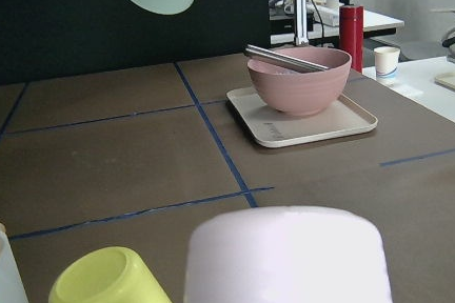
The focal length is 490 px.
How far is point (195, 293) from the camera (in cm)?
12.3
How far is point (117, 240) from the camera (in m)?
0.594
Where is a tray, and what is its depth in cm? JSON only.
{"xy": [274, 128], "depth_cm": 87.4}
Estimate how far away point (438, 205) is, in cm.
61.0
